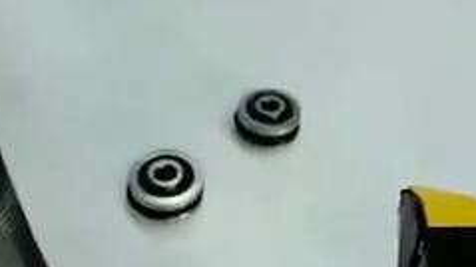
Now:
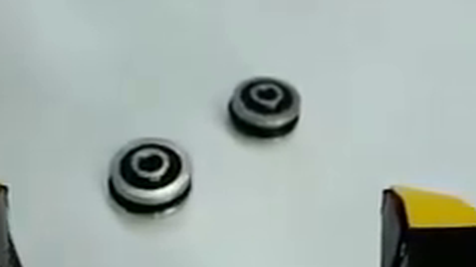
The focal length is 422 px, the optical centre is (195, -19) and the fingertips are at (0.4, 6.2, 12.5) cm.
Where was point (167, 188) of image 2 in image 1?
[182, 196]
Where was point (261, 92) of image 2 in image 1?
[265, 104]
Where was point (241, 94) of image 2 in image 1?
[246, 105]
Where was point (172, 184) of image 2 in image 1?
[186, 192]
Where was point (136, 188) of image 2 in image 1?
[153, 196]
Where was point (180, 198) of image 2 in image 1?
[193, 204]
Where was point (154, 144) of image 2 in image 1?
[168, 155]
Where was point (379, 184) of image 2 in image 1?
[394, 188]
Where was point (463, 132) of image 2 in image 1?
[458, 136]
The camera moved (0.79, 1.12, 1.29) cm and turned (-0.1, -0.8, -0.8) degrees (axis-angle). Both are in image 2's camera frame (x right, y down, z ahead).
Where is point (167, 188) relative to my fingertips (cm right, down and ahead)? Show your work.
Same point in image 1: (182, 196)
Lens distortion: noticeable, but triangulation still works here
Corrected for the turn = (182, 196) rotated by (0.1, 0.8, 0.8) degrees = (185, 195)
Parallax in x = 185 − 167 = 18 px
Pixels from centre = 185 − 195 = -10 px
Depth = (focal length × move right − pixels from centre × move ahead) ÷ parallax = (422 × 0.79 − (-10) × 1.29) ÷ 18 = (333.38 − (-12.9)) ÷ 18 = 346.28 ÷ 18 = 19.2 cm
Right of the camera ≈ -1.4 cm
Down from the camera ≈ 10.3 cm
Offset = (right, down, depth) − fingertips = (-1.4, 10.3, 19.2) − (0.4, 6.2, 12.5) = (-1.8, 4.1, 6.7) cm
Would the fingertips close on that exact spot? no
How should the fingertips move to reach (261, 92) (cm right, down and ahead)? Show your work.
Same point in image 1: (265, 104)
Lens distortion: small
Corrected for the turn = (265, 104) rotated by (0.1, 0.8, 0.8) degrees = (269, 105)
Parallax in y = 105 − 92 = 13 px
Pixels from centre = 105 − (-19) = 124 px
Depth = (focal length × move down − pixels from centre × move ahead) ÷ parallax = (422 × 1.12 − 124 × 1.29) ÷ 13 = (472.64 − 159.96) ÷ 13 = 312.68 ÷ 13 = 24.1 cm
Right of the camera ≈ 3.9 cm
Down from the camera ≈ 6.6 cm
Offset = (right, down, depth) − fingertips = (3.9, 6.6, 24.1) − (0.4, 6.2, 12.5) = (3.5, 0.4, 11.6) cm
Would the fingertips close on that exact spot? no
